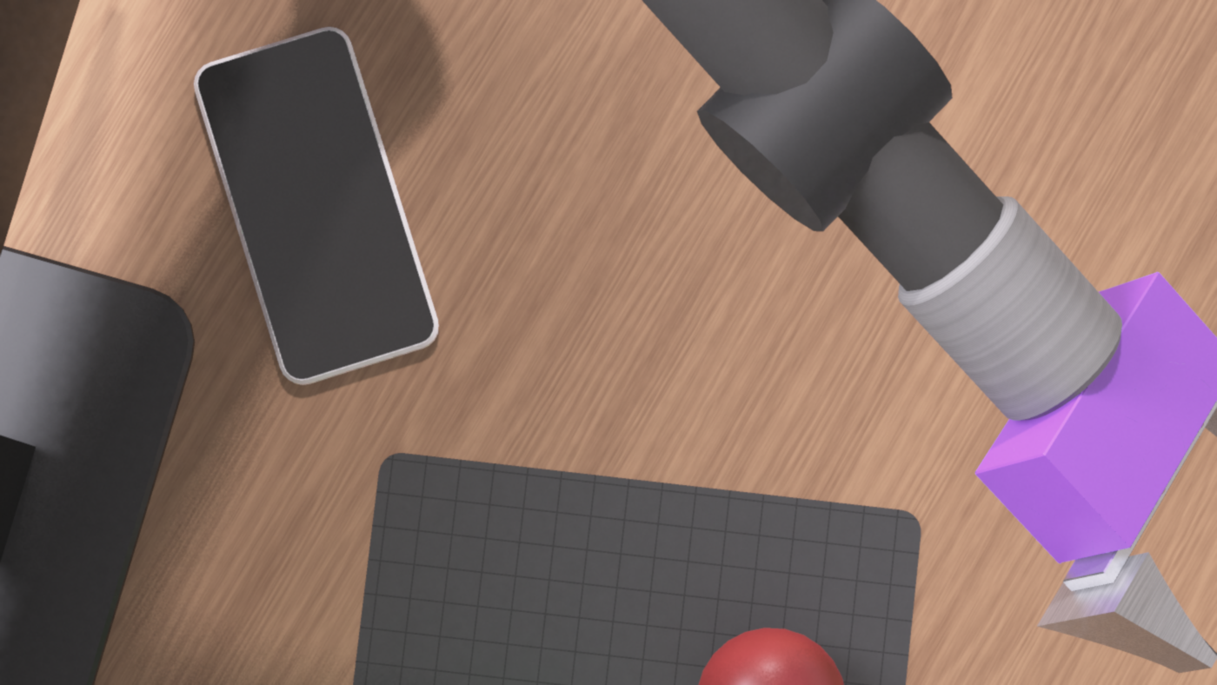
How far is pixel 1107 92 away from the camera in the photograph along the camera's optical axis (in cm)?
129.3

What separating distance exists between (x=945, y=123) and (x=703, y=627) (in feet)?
0.83

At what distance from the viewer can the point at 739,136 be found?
97.0cm

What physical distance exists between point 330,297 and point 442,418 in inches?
2.92

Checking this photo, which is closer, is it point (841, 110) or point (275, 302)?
point (841, 110)

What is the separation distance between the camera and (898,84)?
96.9 cm

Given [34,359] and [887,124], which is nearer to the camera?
[887,124]

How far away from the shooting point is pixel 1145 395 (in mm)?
1021

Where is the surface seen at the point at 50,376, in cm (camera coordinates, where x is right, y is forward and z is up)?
(-24.9, 126.2, -1.5)

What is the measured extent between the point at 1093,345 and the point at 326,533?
409mm

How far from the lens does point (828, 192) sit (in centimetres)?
97.2

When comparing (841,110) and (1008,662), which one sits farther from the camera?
(1008,662)

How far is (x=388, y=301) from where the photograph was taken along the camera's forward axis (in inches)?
49.98

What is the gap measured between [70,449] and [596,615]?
9.69 inches

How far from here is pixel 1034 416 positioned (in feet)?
3.32

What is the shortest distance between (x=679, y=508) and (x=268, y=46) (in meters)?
0.28

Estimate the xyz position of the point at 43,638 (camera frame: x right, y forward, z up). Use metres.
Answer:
(-0.250, 1.251, -0.131)

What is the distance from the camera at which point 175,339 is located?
4.148ft

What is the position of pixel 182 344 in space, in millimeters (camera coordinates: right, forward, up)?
(-191, 1264, -1)

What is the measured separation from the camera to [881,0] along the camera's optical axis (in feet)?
4.25

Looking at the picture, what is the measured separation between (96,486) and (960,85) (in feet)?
1.41
